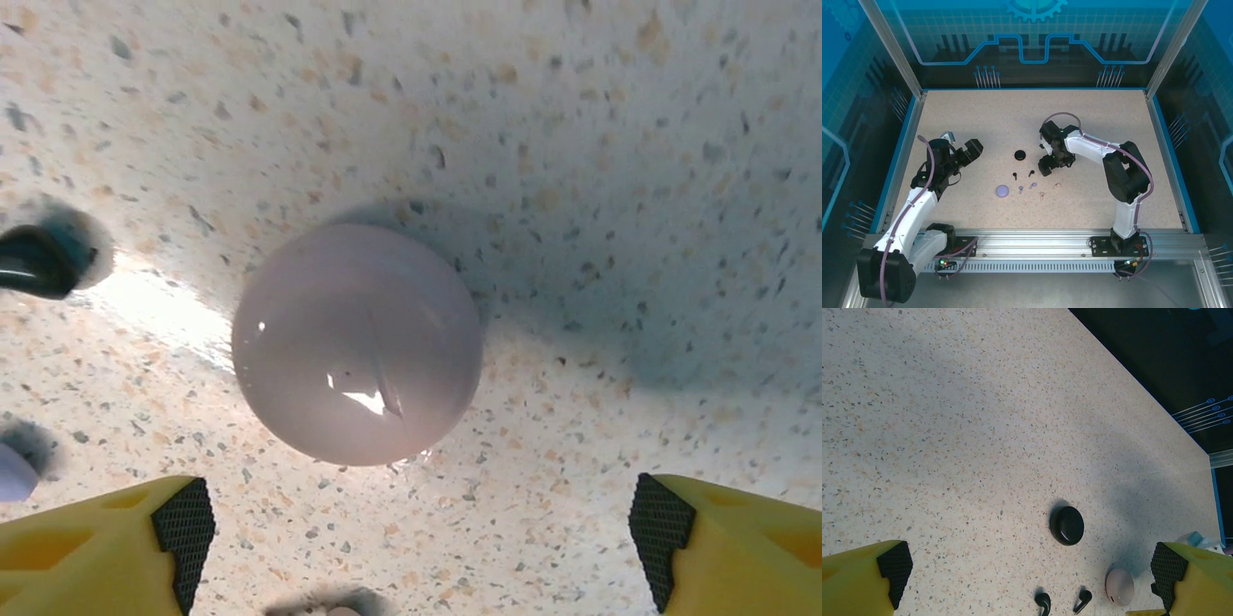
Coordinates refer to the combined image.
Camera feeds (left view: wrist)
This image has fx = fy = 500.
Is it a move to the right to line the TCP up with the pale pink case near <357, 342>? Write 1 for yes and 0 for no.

0

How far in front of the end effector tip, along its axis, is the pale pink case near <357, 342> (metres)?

Approx. 0.015 metres

